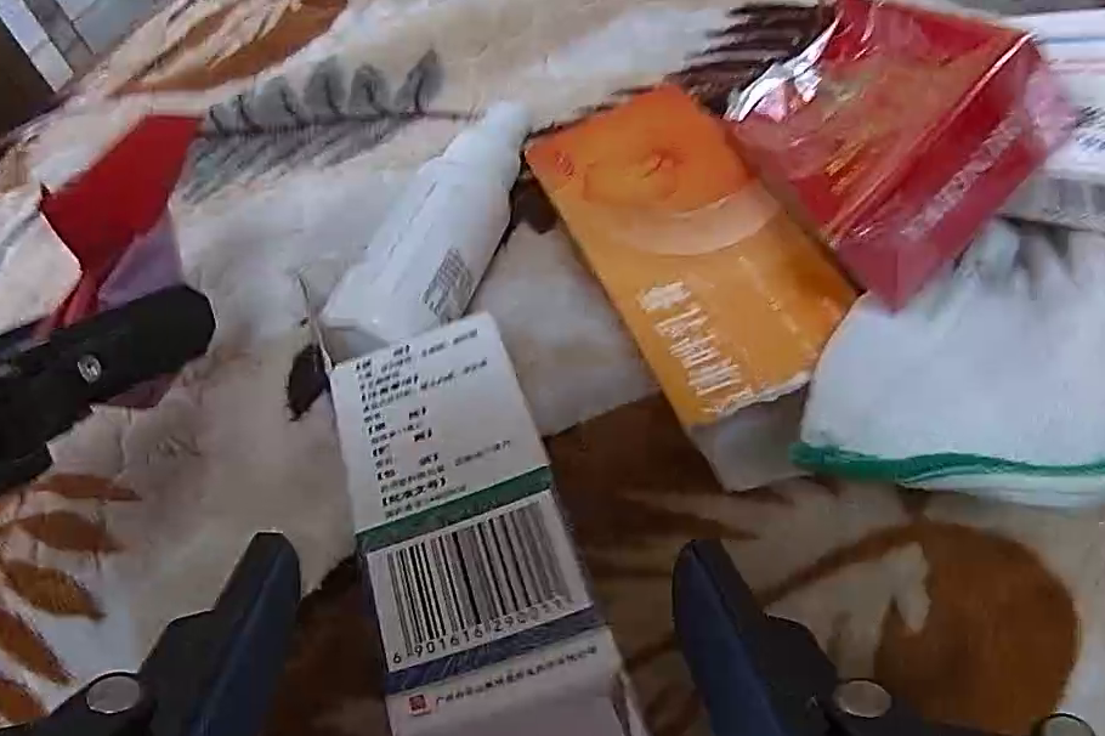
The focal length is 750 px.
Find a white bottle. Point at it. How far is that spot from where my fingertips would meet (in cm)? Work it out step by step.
Where the fingertips would meet: at (490, 556), depth: about 12.9 cm
White bottle: at (437, 230), depth: about 18.0 cm
Forward = object depth - fingertip depth = 18.0 - 12.9 = 5.1 cm
Right of the fingertips: about -1.2 cm
Down from the fingertips: about -6.6 cm
Total distance = sqrt(forward^2 + right^2 + down^2) = sqrt(5.1^2 + (-1.2)^2 + (-6.6)^2) = 8.4 cm
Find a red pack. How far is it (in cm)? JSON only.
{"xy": [899, 145], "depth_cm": 11.7}
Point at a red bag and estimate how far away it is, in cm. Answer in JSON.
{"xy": [122, 193], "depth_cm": 15.2}
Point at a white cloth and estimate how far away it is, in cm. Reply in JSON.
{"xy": [996, 375], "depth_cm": 10.8}
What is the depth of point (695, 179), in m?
0.166
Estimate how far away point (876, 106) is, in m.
0.129
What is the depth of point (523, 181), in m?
0.219
